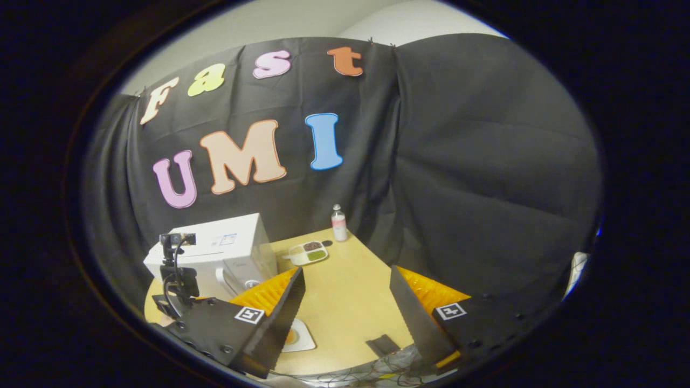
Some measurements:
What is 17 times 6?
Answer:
102
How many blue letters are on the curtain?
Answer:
There is one blue letter.
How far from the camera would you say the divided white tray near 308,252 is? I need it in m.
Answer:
about 0.687 metres
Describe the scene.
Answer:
A fisheye view shows a light wooden table with a white boxy appliance, a divided tray of food and a bottle on it. Black fabric hangs behind the table, decorated with large colorful letters. Two dark gripper fingers with orange parts reach in from the bottom.
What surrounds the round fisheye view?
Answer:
A dark black border
